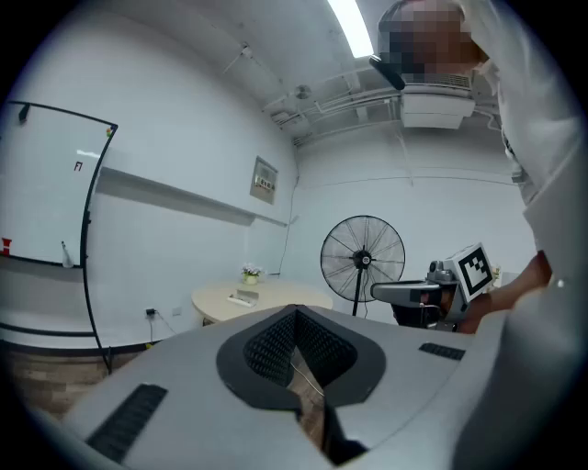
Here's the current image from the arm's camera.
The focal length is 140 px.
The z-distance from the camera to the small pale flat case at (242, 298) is 29.3 in.
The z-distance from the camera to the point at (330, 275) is 52.6 in.
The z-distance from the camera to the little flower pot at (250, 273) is 43.4 in.
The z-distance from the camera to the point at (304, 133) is 87.8 in.
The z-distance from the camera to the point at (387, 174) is 65.5 in.
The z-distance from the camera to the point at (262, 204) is 70.7 in.
